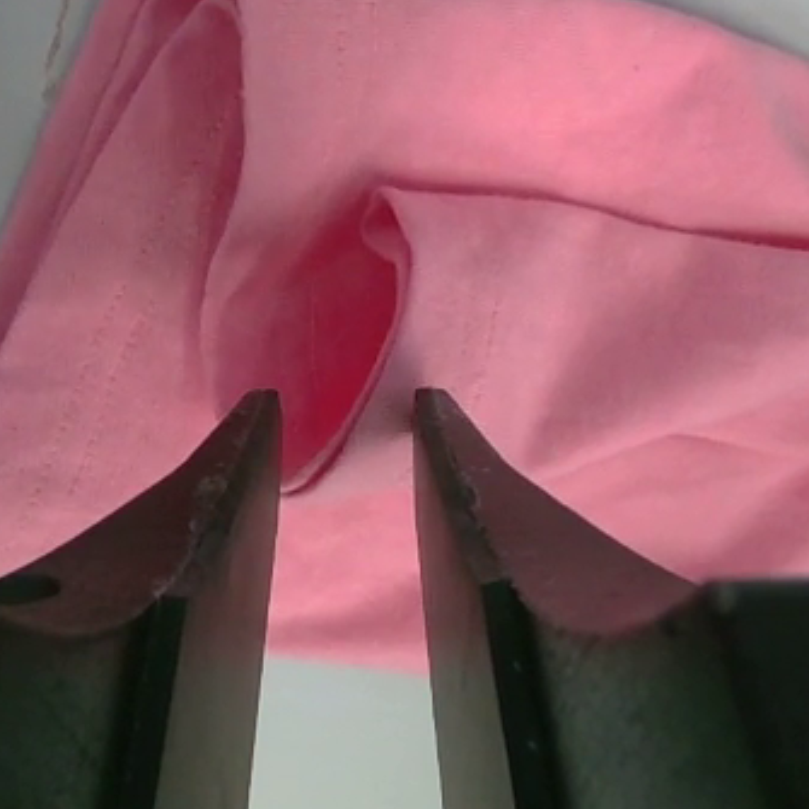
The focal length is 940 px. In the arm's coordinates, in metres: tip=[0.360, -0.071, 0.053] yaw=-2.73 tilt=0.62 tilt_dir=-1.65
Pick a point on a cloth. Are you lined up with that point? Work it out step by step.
Cloth: pixel (783, 334)
Spot straight below the gripper: (302, 352)
Offset right in the picture ≈ 0.101 m
Offset up in the picture ≈ -0.007 m
Picture right, in the arm's axes = (cos(yaw), sin(yaw)) = (cos(-2.73), sin(-2.73)) = (-0.916, -0.400)
Picture up, in the arm's axes = (-sin(yaw), cos(yaw)) = (0.400, -0.916)
Move = offset right × picture right + offset up × picture up = 0.101 × (-0.916, -0.400) + (-0.007) × (0.400, -0.916) = (-0.095, -0.034) m
Target = tip + move = (0.360, -0.071) + (-0.095, -0.034) = (0.265, -0.105) m
Length of the move = √((-0.095)² + (-0.034)²) = 0.101 m
Lined up (within 0.02 m)? 0.101 ≥ 0.02, so no
